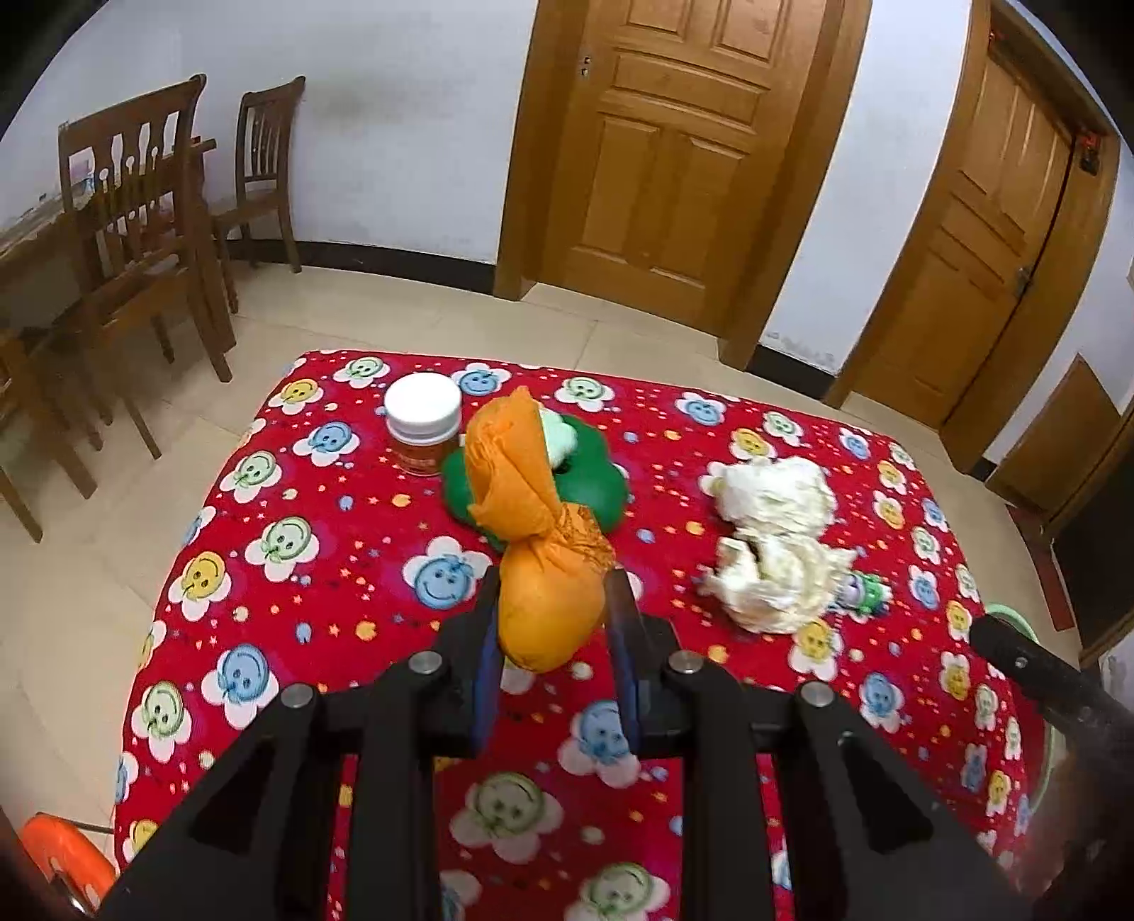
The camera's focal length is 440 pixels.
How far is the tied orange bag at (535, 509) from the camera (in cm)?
11.1
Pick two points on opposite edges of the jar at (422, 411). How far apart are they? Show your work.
True span ≈ 5.5 cm
Edges: (422, 373), (422, 475)
Span in pixels = 475 − 373 = 102 px
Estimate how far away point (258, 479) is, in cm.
20.5
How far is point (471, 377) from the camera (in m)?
0.292
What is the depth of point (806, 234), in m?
1.080
